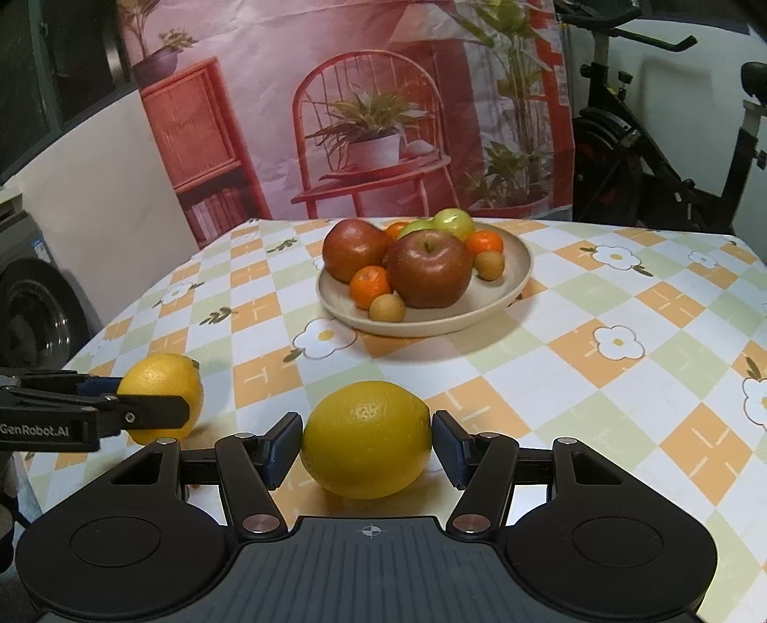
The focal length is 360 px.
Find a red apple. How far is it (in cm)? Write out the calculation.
Location: (427, 264)
Opposite edges: (387, 269), (471, 269)
Size in the image = 471 − 387 = 84 px
Actual size ≈ 6.5 cm
Distance from the camera = focal length × actual size / size in the image = 360 × 6.5 / 84 = 27.9 cm
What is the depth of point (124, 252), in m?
1.032
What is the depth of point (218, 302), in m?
0.402
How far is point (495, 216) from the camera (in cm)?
105.9
